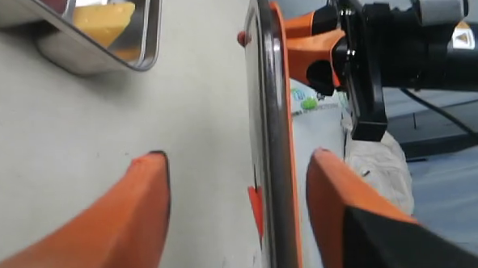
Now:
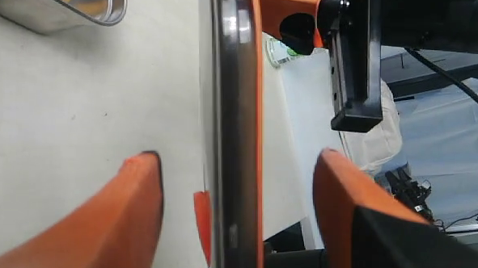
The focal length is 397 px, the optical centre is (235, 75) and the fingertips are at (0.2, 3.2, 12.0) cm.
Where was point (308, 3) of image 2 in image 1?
[324, 52]
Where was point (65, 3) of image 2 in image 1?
[105, 49]
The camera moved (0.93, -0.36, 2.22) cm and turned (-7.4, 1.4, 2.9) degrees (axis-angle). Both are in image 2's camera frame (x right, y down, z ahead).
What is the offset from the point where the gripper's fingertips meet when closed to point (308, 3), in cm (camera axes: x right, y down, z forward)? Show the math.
In image 1: (324, 52)
Lens distortion: small
Corrected for the turn = (324, 52) rotated by (7.4, -1.4, -2.9) degrees = (313, -4)
Disparity in y = -4 − 3 = -7 px, too small to triangulate
Depth by eye ≈ 21.5 cm
Right of the camera = (x − centre x) × depth / focal length = (308 − 235) × 21.5 / 397 = 4.0 cm
Down from the camera = (y − centre y) × depth / focal length = (3 − 75) × 21.5 / 397 = -3.9 cm
From the fingertips = (right, down, depth) − fingertips = (4.0, -3.9, 21.5) − (0.2, 3.2, 12.0) = (3.8, -7.1, 9.5) cm
Between the fingers? no
